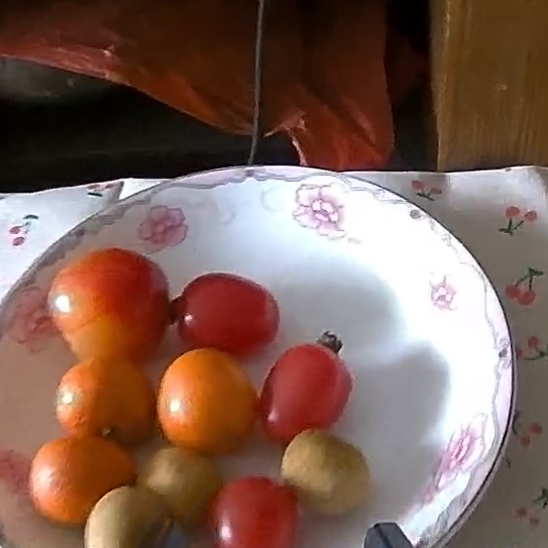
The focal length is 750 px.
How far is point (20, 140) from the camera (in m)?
0.426
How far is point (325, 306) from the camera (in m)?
0.268
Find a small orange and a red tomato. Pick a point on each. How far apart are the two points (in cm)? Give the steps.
Small orange: pixel (205, 391), depth ≈ 22.5 cm
Red tomato: pixel (306, 391), depth ≈ 22.8 cm
Difference across the image ≈ 3.0 cm
Depth difference = 22.8 − 22.5 = 0.3 cm
Total distance = √(difference across the image² + depth difference²) = √(3.0² + 0.3²) = 3.0 cm
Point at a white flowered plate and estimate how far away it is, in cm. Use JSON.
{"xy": [356, 263], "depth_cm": 27.1}
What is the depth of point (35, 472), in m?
0.220
